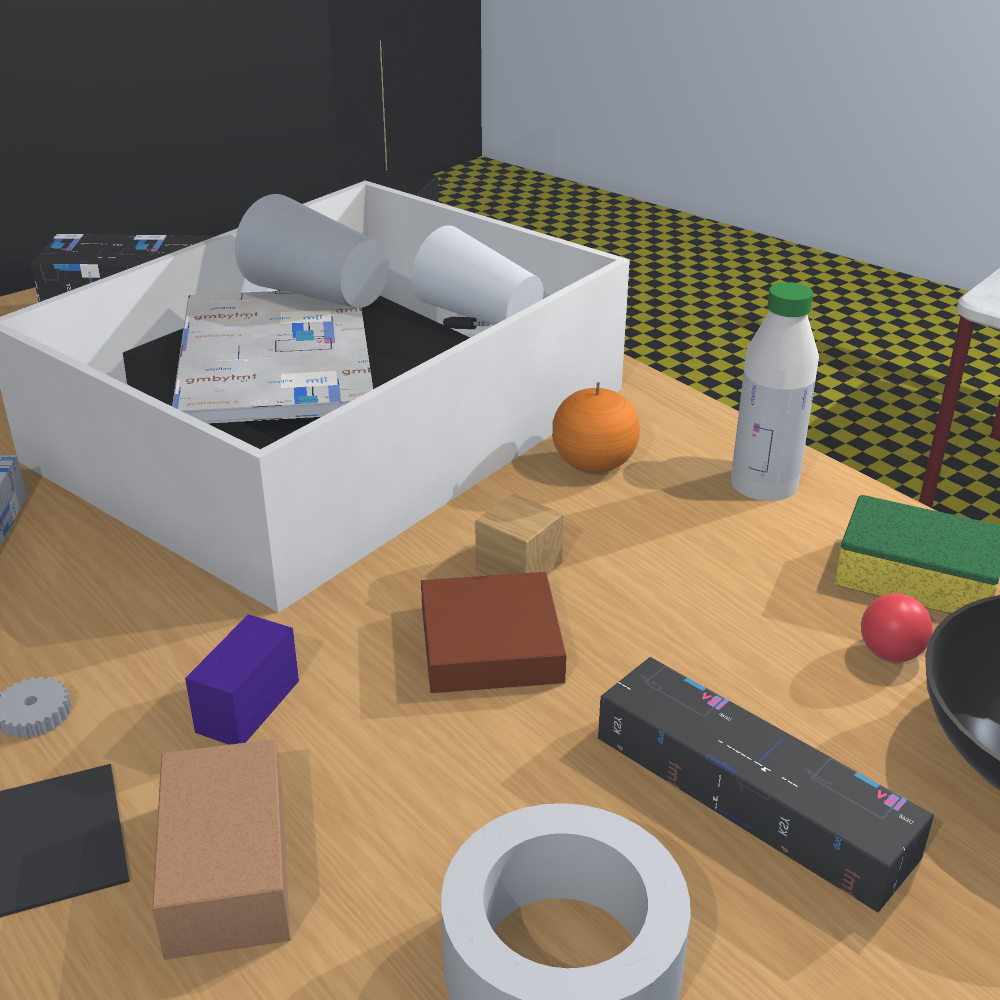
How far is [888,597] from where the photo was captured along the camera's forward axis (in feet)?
2.541

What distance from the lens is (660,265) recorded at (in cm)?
363.3

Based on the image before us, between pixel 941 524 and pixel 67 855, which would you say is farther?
pixel 941 524

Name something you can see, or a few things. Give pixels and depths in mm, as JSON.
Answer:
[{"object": "book", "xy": [269, 357], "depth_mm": 929}]

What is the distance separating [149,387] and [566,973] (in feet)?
1.923

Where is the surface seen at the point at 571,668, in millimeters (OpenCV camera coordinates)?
(45, 105, 780)

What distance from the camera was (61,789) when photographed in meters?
0.692

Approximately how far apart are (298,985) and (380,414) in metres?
0.378

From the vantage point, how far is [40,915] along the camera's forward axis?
62.5 cm

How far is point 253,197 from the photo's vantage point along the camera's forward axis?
1.380 m

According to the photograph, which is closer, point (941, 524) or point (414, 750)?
point (414, 750)

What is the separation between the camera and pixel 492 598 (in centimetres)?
80.1

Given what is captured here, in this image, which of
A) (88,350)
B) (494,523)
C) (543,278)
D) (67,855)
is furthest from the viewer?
(543,278)

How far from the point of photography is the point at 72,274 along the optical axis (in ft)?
3.745

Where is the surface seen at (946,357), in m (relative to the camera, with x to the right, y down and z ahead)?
(1.126, -0.359, 3.147)

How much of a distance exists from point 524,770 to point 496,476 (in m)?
0.311

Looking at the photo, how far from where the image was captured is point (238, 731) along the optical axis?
71.5 cm

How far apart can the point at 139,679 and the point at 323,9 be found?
0.851 m
